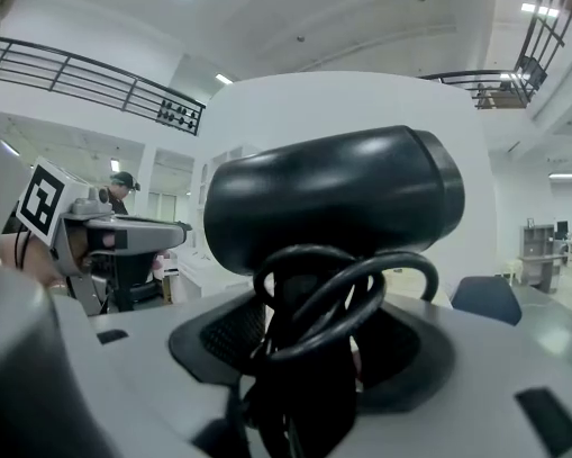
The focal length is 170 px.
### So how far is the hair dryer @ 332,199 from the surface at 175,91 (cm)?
about 439 centimeters

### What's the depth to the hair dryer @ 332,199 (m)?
about 0.08 meters

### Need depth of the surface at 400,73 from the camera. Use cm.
about 255 centimeters

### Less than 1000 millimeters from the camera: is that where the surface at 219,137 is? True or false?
false

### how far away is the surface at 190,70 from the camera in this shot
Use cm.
about 276 centimeters

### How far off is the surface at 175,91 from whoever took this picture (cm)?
about 256 centimeters

